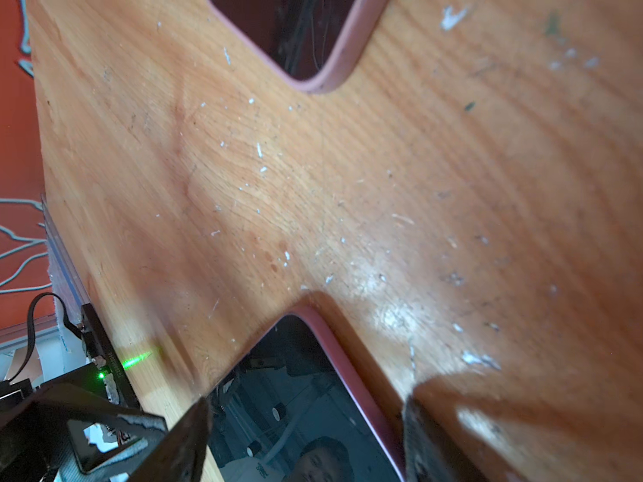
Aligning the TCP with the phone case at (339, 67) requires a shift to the right.
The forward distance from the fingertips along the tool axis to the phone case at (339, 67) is 35 millimeters.
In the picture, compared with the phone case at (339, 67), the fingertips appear lower.
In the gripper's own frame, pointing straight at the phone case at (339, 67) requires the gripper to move up.
